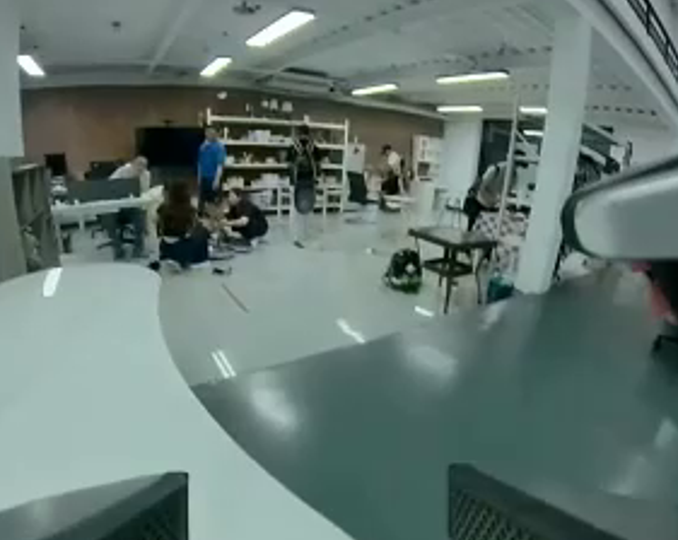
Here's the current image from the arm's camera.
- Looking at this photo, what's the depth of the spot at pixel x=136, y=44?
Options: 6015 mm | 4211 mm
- 4211 mm
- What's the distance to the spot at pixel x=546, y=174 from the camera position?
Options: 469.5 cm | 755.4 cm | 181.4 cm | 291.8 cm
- 291.8 cm
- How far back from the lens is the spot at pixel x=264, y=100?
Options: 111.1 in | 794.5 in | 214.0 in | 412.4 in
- 214.0 in
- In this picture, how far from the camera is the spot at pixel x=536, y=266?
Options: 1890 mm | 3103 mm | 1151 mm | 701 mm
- 3103 mm
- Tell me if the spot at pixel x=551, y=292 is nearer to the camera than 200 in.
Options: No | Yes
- Yes
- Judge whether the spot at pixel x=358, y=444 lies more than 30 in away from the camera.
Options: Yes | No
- Yes
